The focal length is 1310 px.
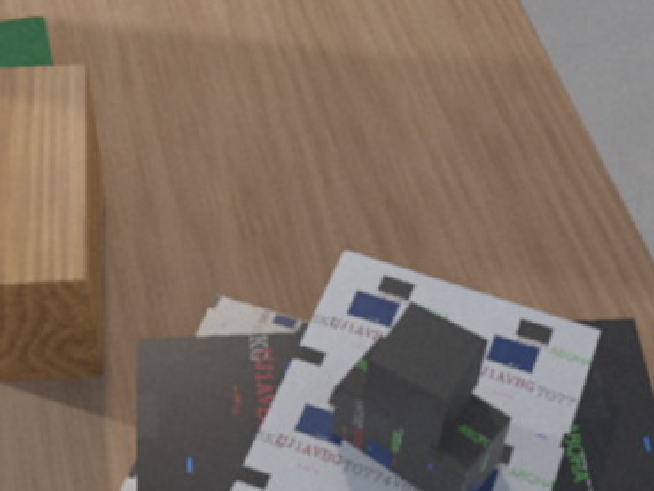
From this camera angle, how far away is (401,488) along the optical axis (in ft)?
1.735

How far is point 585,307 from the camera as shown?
2.252 feet

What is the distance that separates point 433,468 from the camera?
508 millimetres

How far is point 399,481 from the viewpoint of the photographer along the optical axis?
53.1cm

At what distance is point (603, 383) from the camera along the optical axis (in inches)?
23.35

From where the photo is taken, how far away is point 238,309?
64.6 cm

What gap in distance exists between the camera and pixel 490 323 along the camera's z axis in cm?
58.2

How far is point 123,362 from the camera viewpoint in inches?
25.72

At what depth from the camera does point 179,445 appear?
22.20 inches
